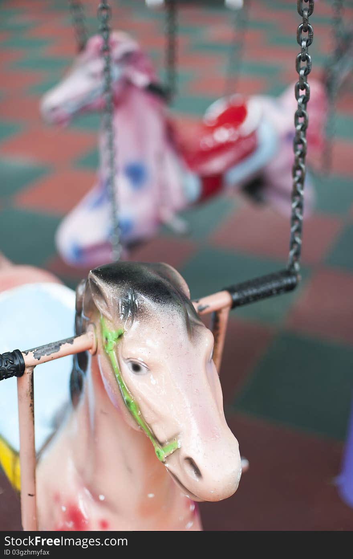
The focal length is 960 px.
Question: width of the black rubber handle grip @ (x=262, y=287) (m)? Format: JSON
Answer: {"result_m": 0.033}

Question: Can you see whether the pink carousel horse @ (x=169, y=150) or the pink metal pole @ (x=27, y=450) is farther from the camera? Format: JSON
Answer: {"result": "pink carousel horse"}

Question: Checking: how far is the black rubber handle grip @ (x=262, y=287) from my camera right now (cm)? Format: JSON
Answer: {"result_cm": 141.9}

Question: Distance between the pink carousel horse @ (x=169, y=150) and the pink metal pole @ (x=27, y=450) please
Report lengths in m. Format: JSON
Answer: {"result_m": 1.568}

